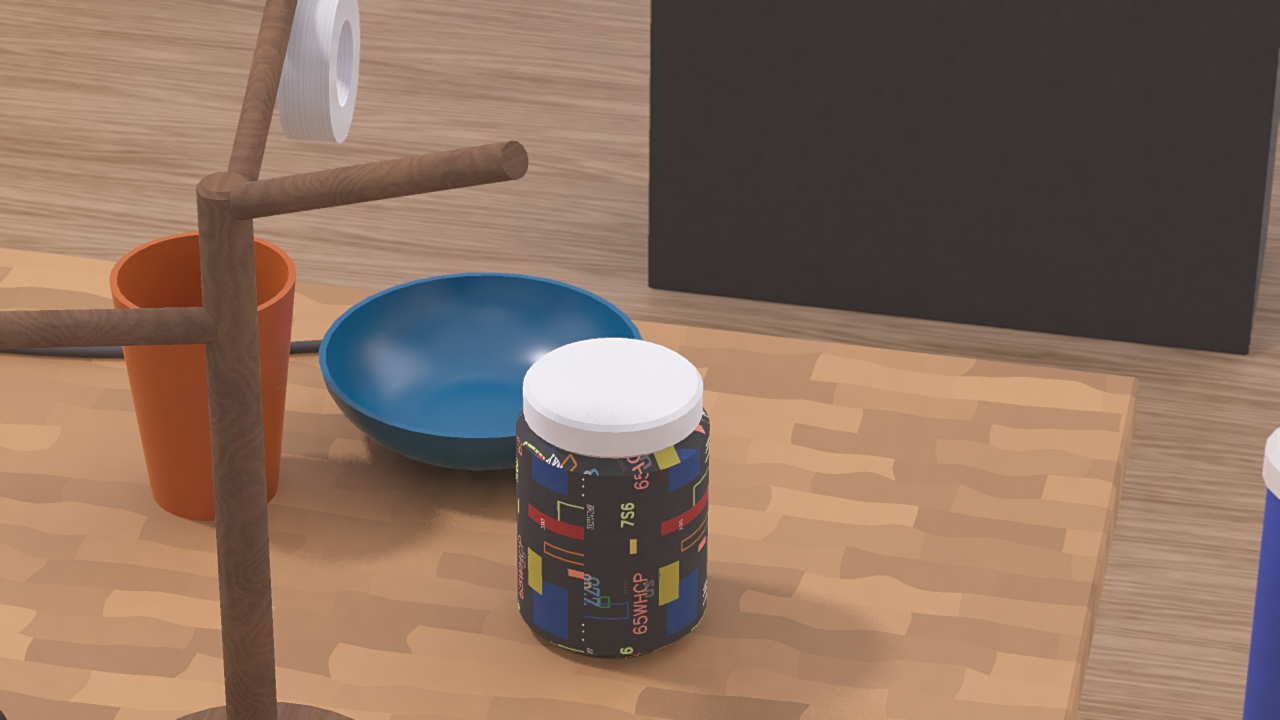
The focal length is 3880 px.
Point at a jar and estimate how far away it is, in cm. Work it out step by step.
Pixel: (612, 498)
Opposite edges: (613, 338), (613, 658)
Size in the image = 658 - 338 = 320 px
Physical size ≈ 12.7 cm
Distance from the camera = focal length × physical size / size in the image = 3880 × 12.7 / 320 = 154.0 cm
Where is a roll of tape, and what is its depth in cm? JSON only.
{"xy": [320, 71], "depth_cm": 139.6}
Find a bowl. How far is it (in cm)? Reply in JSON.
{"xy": [455, 360], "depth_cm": 172.9}
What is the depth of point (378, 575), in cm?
159.5
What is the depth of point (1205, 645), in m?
2.96
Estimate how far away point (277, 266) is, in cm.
161.9
